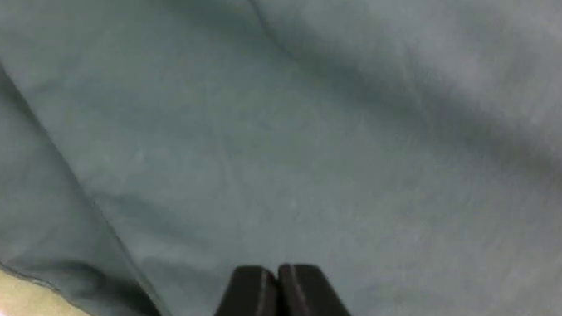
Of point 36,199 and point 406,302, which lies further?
point 36,199

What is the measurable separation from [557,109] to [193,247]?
4.54 inches

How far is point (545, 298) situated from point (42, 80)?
0.17 metres

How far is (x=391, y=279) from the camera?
22.0cm

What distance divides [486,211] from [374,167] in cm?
3.4

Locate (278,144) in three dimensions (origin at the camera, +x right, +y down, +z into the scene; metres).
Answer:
(-0.001, -0.004, 0.234)

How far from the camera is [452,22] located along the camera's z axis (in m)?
0.23

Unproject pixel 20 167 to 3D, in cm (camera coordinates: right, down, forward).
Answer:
(-8.7, 0.3, 24.9)

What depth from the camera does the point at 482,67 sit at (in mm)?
227

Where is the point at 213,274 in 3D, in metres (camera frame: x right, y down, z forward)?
(-0.020, 0.035, 0.230)

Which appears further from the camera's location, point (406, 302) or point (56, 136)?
point (56, 136)

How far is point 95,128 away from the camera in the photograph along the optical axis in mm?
246

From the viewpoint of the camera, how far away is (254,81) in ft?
0.79

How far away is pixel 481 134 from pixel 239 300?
14.1 centimetres

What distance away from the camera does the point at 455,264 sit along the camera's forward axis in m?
0.22

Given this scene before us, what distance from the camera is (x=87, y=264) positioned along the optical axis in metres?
0.24

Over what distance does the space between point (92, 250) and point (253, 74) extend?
0.08 meters

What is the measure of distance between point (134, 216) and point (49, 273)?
0.107 ft

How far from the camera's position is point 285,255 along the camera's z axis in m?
0.23

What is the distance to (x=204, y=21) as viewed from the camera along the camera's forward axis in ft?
0.81

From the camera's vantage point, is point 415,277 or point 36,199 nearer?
point 415,277
